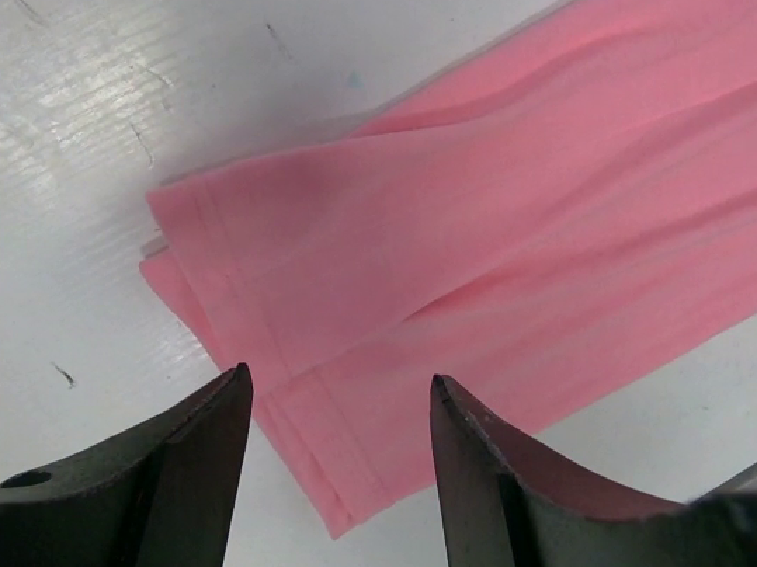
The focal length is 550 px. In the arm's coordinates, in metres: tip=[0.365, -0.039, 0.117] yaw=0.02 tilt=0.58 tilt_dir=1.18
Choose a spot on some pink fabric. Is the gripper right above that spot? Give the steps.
Pink fabric: at (590, 199)
Where the gripper would land: (291, 278)
Offset right in the image ≈ 0.146 m
Offset up in the image ≈ 0.031 m
Image right, in the arm's axes = (cos(yaw), sin(yaw)) = (cos(0.02), sin(0.02)) = (1.000, 0.020)
Image up, in the arm's axes = (-sin(yaw), cos(yaw)) = (-0.020, 1.000)
Move = offset right · image right + offset up · image up = 0.146 · (1.000, 0.020) + 0.031 · (-0.020, 1.000) = (0.145, 0.034) m
Goal = tip + move = (0.365, -0.039) + (0.145, 0.034) = (0.510, -0.005) m
Length of the move = √(0.145² + 0.034²) = 0.149 m
Lined up (within 0.02 m)? 0.149 ≥ 0.02, so no
